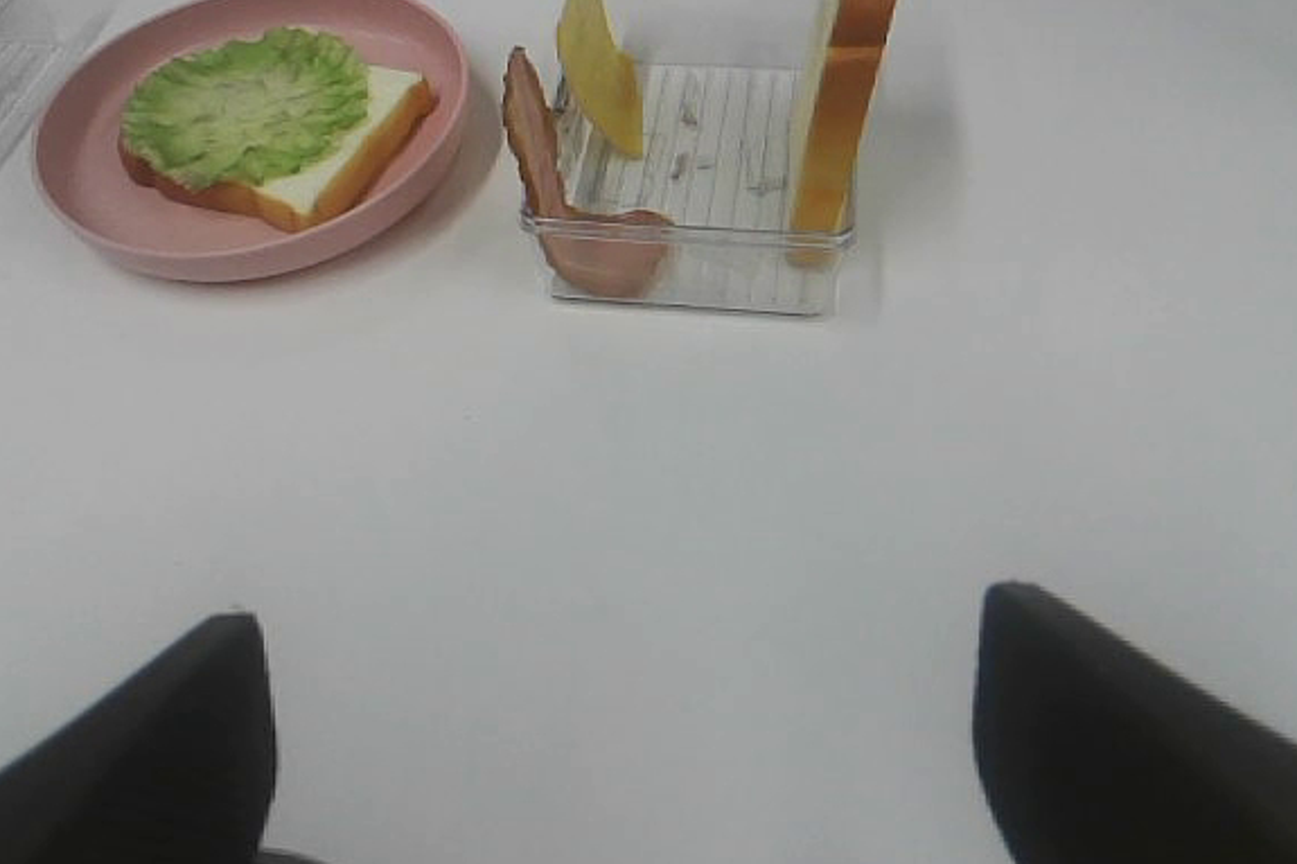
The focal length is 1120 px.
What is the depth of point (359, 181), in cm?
52.4
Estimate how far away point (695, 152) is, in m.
0.543
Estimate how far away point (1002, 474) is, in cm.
41.7
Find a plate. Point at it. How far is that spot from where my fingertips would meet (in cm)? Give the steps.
Where the fingertips would meet: pixel (609, 674), depth ≈ 12.0 cm
Plate: pixel (159, 237), depth ≈ 51.7 cm
Ahead = object depth - fingertip depth = 51.7 - 12.0 = 39.7 cm
Right of the fingertips ≈ -20.4 cm
Down from the fingertips ≈ -9.7 cm
Total distance = sqrt(ahead^2 + right^2 + down^2) = sqrt(39.7^2 + (-20.4)^2 + (-9.7)^2) = 45.7 cm
